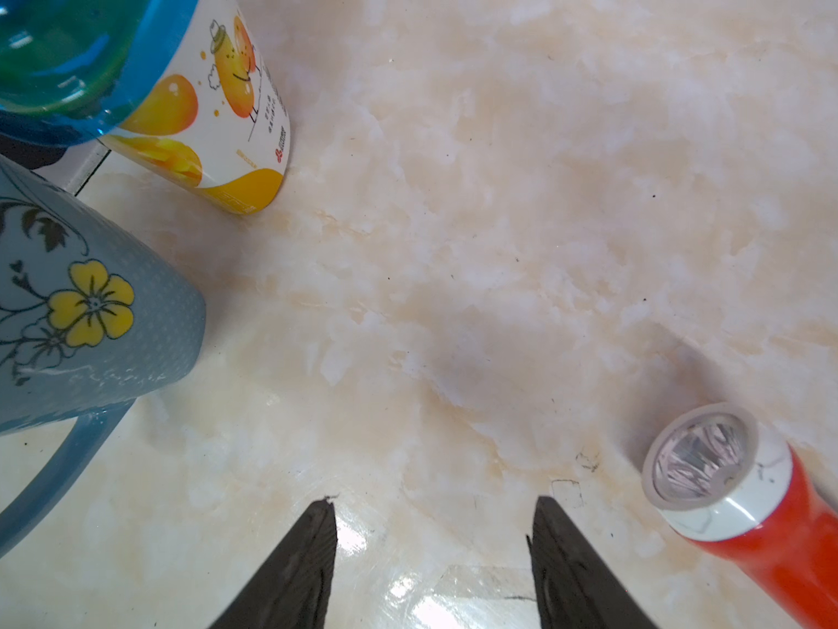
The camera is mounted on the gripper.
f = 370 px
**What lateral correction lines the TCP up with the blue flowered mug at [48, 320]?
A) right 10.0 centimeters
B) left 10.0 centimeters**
B

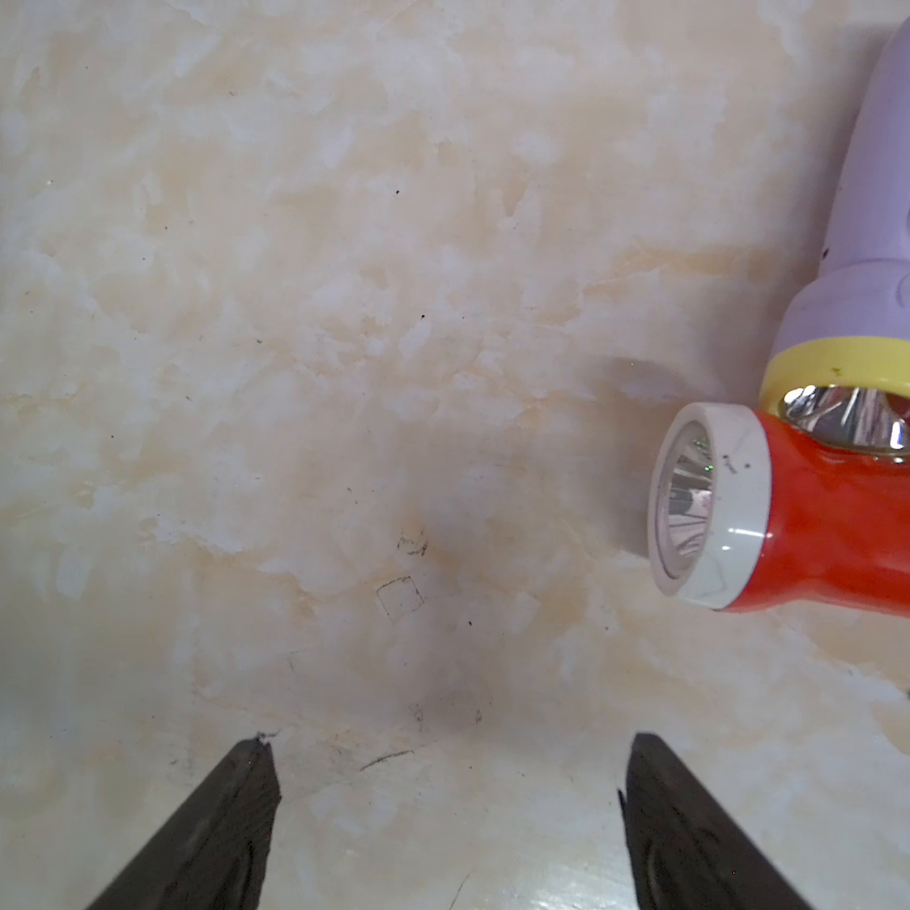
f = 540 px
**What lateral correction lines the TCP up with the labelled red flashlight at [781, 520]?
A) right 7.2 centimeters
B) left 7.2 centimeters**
A

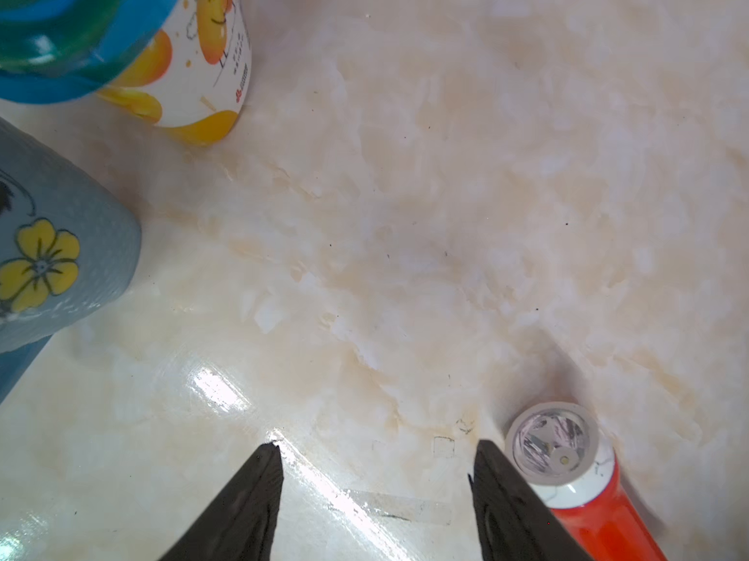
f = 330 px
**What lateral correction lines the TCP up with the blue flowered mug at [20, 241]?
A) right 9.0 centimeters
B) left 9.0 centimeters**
B

